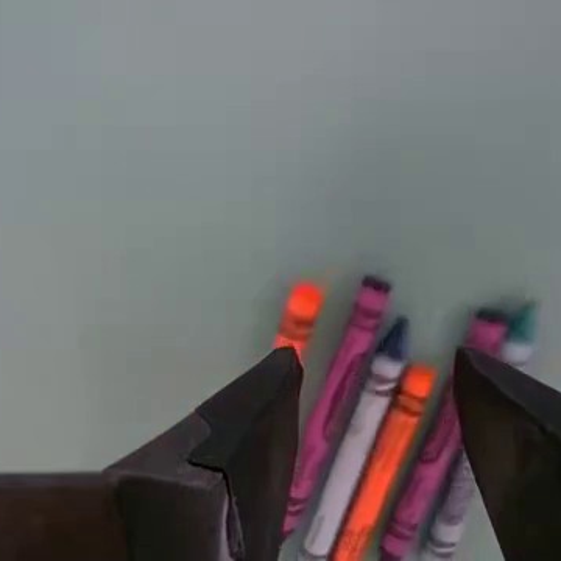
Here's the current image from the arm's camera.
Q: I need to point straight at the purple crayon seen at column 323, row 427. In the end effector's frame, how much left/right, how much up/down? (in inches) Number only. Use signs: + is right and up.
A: -0.5, -1.1
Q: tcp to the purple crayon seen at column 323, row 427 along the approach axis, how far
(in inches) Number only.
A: 0.8
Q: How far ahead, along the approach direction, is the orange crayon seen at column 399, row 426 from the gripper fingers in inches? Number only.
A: 0.7
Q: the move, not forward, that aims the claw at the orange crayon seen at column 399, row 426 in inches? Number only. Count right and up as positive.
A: 0.3, -1.0
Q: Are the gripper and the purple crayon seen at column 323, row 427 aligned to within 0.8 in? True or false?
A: false
